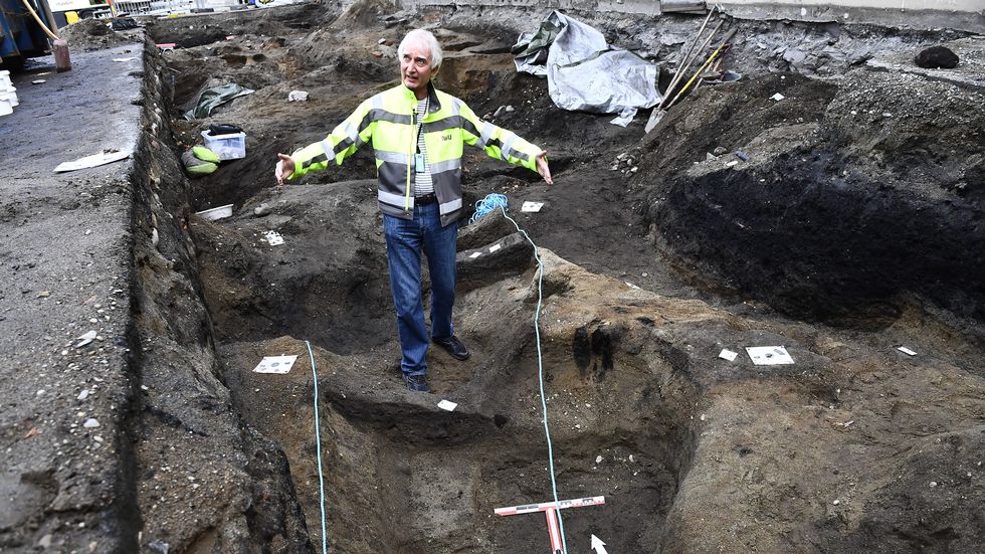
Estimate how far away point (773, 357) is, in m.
3.629
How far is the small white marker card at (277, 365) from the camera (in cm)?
384.6
